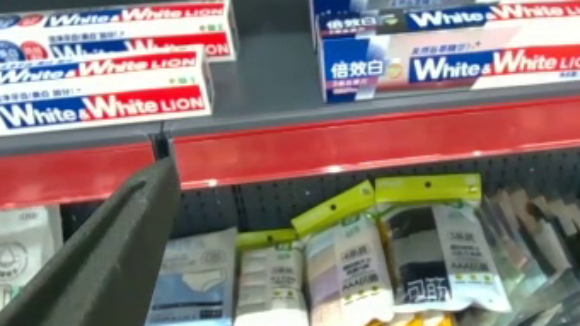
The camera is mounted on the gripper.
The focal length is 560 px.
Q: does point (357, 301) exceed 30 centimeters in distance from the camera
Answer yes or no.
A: Yes.
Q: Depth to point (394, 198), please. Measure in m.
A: Looks like 0.811 meters.
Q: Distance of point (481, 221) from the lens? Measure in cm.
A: Close to 78.8 centimeters.
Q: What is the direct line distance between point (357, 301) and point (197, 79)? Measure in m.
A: About 0.392 meters apart.
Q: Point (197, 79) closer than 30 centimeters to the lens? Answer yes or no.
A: No.
